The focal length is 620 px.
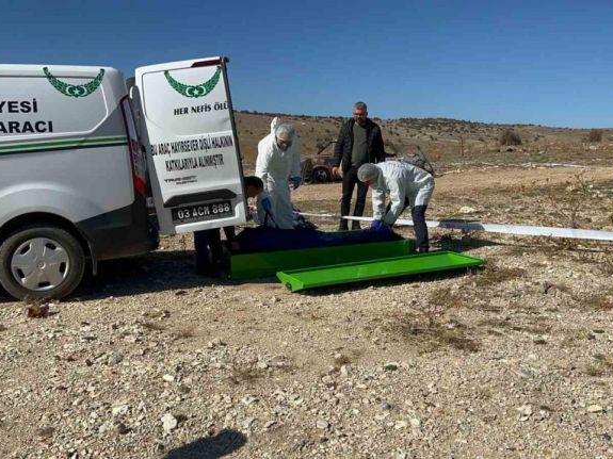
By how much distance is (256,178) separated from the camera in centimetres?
700

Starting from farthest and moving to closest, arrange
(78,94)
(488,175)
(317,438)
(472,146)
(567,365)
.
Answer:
(472,146) → (488,175) → (78,94) → (567,365) → (317,438)

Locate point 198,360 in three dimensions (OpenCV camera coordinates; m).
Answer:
(-0.75, 0.92, 4.37)

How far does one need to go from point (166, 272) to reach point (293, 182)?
1998 millimetres

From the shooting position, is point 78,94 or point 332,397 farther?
point 78,94

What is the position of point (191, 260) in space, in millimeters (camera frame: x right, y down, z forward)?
(-1418, 381, 7682)

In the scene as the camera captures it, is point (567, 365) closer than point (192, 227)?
Yes

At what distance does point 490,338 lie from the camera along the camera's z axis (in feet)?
15.6

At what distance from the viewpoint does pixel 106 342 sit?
4.74 metres

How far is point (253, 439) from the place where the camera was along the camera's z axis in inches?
132

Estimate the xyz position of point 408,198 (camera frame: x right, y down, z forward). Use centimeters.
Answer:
(126, -38, 761)

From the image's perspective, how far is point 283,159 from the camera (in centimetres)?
742

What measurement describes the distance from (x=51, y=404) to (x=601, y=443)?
3.13m

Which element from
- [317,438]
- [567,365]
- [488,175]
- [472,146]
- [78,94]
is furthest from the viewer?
[472,146]

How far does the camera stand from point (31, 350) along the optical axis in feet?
15.0

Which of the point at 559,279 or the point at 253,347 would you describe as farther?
the point at 559,279

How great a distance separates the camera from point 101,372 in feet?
13.8

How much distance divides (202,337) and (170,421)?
4.49 feet

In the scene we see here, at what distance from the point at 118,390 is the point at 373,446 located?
1675 millimetres

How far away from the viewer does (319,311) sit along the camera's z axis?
550 centimetres

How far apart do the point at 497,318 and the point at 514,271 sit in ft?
5.43

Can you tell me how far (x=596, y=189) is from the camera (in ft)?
44.3

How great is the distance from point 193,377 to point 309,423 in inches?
38.2
